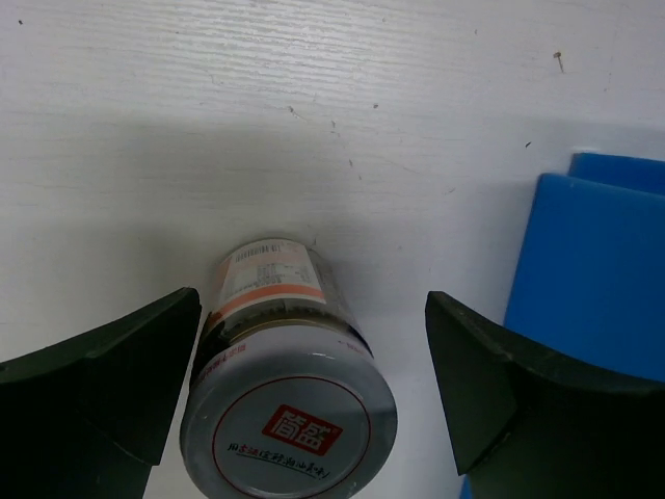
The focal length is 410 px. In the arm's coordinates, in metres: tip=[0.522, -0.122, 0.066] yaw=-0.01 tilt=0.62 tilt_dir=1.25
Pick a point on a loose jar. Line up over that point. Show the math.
Loose jar: at (291, 405)
Spot straight below the gripper: (310, 299)
Offset right in the picture ~ -0.013 m
Offset up in the picture ~ -0.011 m
Picture right, in the arm's axes = (cos(yaw), sin(yaw)) = (cos(-0.01), sin(-0.01)) = (1.000, -0.010)
Picture up, in the arm's axes = (-sin(yaw), cos(yaw)) = (0.010, 1.000)
Move = offset right * picture right + offset up * picture up = -0.013 * (1.000, -0.010) + (-0.011) * (0.010, 1.000) = (-0.013, -0.011) m
New position = tip + move = (0.522, -0.122) + (-0.013, -0.011) = (0.509, -0.133) m
Distance to move = sqrt((-0.013)**2 + (-0.011)**2) = 0.017 m
Lined up to begin with (within 0.02 m)? 0.017 < 0.02, so yes
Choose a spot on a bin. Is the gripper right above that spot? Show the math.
Bin: at (593, 270)
Spot straight below the gripper: (310, 299)
Offset right in the picture ~ 0.119 m
Offset up in the picture ~ 0.003 m
Picture right, in the arm's axes = (cos(yaw), sin(yaw)) = (cos(-0.01), sin(-0.01)) = (1.000, -0.010)
Picture up, in the arm's axes = (-sin(yaw), cos(yaw)) = (0.010, 1.000)
Move = offset right * picture right + offset up * picture up = 0.119 * (1.000, -0.010) + 0.003 * (0.010, 1.000) = (0.119, 0.002) m
New position = tip + move = (0.522, -0.122) + (0.119, 0.002) = (0.641, -0.120) m
Distance to move = sqrt(0.119**2 + 0.002**2) = 0.119 m
Lined up (within 0.02 m)? 0.119 >= 0.02, so no
